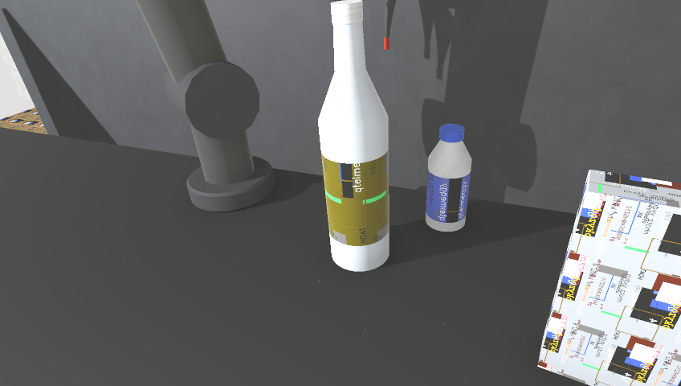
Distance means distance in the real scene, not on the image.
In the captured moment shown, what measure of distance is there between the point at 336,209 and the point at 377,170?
6.8cm

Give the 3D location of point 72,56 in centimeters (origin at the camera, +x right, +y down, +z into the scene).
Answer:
(-79.4, -40.4, 121.3)

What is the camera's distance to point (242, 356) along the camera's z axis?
0.412 m

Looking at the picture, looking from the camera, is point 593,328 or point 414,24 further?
point 414,24

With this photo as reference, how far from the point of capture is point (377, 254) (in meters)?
0.501

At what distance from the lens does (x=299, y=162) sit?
106.9 centimetres

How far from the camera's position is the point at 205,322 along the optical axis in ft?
1.488

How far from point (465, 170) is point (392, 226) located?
0.131m

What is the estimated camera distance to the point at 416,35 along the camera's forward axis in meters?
0.794

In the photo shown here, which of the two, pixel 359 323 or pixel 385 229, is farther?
pixel 385 229

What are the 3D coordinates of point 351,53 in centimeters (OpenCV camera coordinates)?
(1.0, -13.4, 39.5)

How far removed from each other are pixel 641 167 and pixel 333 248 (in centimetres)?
62.1

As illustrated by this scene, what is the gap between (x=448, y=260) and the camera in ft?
1.683

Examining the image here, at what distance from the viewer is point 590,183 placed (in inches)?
11.46

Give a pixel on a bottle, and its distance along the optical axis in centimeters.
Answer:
(448, 180), 52.3 centimeters

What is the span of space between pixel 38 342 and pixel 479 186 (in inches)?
31.54

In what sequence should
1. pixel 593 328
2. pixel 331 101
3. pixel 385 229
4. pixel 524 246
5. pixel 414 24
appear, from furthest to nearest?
pixel 414 24 > pixel 524 246 > pixel 385 229 > pixel 331 101 > pixel 593 328

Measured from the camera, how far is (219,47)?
22.48 inches
